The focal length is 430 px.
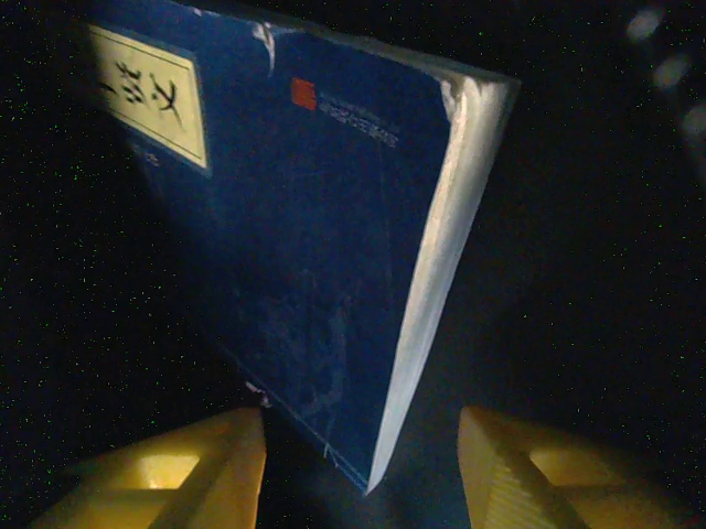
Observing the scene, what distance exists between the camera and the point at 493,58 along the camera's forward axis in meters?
0.09

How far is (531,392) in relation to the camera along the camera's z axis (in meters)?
0.12

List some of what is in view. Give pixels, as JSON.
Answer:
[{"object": "blue book", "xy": [310, 220]}]

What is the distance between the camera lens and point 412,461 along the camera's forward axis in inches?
6.19

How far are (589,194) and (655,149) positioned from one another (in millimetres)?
14

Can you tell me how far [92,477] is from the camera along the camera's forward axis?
0.06 m

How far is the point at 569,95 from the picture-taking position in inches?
3.43

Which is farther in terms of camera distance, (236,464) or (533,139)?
(533,139)

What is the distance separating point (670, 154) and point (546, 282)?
0.04 m

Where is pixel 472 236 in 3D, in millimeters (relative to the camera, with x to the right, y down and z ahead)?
(30, -8, 111)

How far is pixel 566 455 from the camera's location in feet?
0.23

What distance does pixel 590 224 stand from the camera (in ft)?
0.30

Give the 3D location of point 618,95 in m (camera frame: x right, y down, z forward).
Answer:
(0.051, -0.033, 0.082)

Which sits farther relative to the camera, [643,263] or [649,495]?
[643,263]

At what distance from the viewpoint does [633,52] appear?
0.08m

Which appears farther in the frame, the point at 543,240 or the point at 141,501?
the point at 543,240

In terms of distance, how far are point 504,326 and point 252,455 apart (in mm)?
71

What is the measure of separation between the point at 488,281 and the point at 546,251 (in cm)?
1.8
